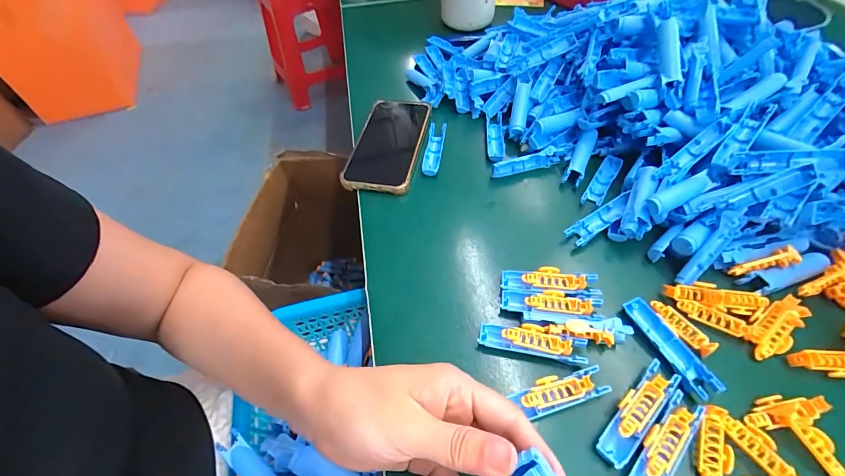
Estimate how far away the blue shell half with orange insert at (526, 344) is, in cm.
27.2
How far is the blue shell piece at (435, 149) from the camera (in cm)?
40.7
